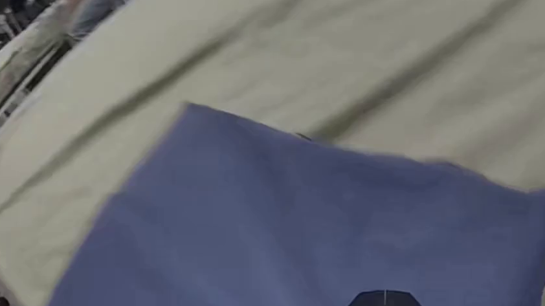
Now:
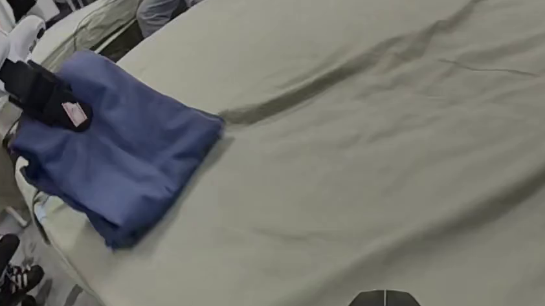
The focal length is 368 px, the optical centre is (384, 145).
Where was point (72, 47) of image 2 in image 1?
[7, 76]
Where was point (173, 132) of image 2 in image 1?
moved
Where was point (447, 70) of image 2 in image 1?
[307, 27]
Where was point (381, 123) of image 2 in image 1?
[239, 85]
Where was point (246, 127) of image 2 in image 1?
[134, 111]
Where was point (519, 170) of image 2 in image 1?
[352, 104]
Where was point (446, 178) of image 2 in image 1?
[283, 122]
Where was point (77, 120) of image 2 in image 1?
moved
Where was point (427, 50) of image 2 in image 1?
[294, 13]
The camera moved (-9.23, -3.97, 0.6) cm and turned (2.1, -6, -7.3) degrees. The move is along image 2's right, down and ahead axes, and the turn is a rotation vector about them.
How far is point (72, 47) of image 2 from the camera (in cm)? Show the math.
In image 1: (7, 76)
Lens distortion: too large to triangulate
Depth ≈ 117.5 cm
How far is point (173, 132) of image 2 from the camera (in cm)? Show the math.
In image 1: it moved, so can't triangulate
Depth ≈ 35.8 cm
